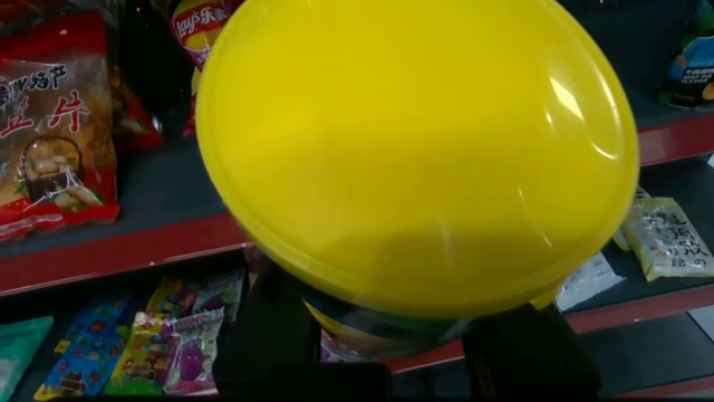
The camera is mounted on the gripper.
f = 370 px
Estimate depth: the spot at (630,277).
27.2 inches
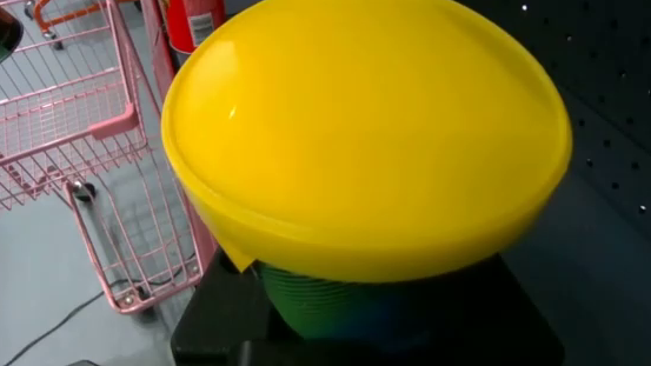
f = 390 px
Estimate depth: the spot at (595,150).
12.3 inches
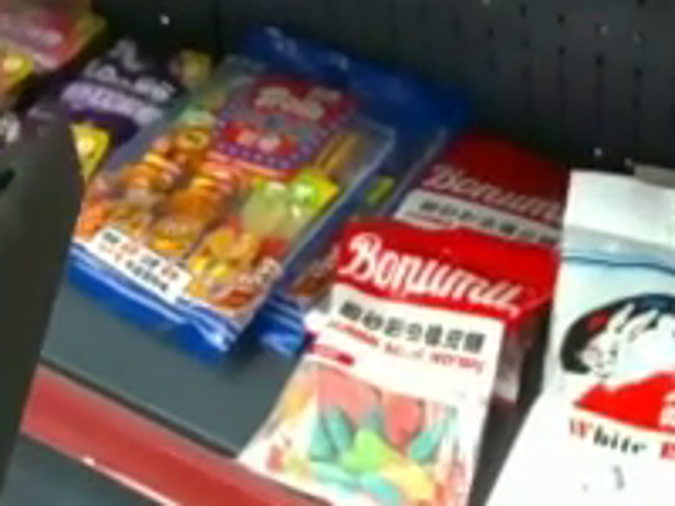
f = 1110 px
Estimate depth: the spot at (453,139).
29.2 inches
